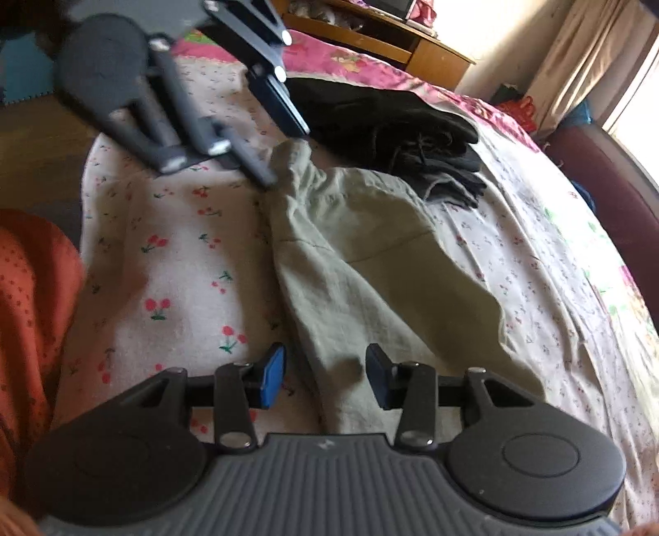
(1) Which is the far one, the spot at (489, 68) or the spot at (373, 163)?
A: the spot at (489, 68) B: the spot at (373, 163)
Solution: A
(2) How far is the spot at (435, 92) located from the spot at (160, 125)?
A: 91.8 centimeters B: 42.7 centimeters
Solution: A
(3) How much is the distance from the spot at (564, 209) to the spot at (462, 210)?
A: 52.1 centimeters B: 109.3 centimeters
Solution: A
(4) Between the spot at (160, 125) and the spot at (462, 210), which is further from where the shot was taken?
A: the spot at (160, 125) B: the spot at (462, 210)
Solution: B
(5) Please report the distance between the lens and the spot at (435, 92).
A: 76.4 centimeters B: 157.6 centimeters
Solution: A
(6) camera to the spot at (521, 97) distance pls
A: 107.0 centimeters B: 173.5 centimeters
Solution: B
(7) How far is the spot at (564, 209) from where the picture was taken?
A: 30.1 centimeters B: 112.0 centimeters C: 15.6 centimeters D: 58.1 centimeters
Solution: D
